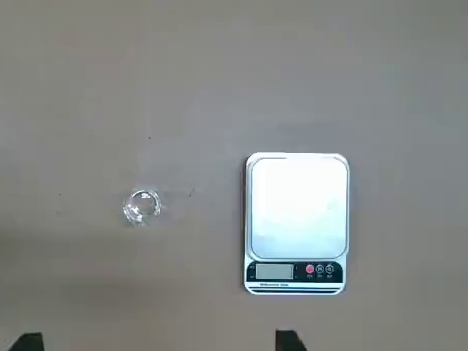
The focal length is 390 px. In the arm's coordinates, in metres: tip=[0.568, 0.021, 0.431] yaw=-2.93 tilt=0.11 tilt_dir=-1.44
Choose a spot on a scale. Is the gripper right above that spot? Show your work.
Scale: pixel (297, 196)
Going straight down, the gripper lands at: (178, 231)
Offset right in the image ≈ 0.168 m
Offset up in the image ≈ 0.050 m
Image right, in the arm's axes = (cos(yaw), sin(yaw)) = (cos(-2.93), sin(-2.93)) = (-0.978, -0.210)
Image up, in the arm's axes = (-sin(yaw), cos(yaw)) = (0.210, -0.978)
Move = offset right × image right + offset up × image up = 0.168 × (-0.978, -0.210) + 0.050 × (0.210, -0.978) = (-0.154, -0.084) m
Target = tip + move = (0.568, 0.021) + (-0.154, -0.084) = (0.414, -0.063) m
Length of the move = √((-0.154)² + (-0.084)²) = 0.175 m
Lined up (within 0.02 m)? 0.175 ≥ 0.02, so no
